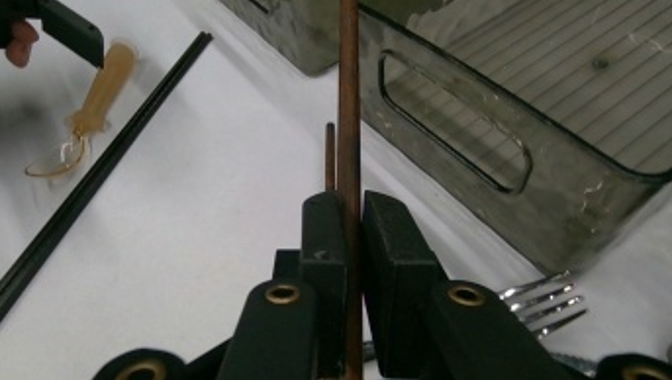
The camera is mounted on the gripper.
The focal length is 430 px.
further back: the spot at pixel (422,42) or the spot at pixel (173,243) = The spot at pixel (173,243).
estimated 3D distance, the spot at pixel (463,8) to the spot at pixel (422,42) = 12.3cm.
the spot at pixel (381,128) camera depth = 23.7cm.
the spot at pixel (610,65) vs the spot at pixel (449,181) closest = The spot at pixel (449,181).
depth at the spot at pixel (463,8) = 27.0cm.
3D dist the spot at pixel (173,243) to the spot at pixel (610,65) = 26.6cm.
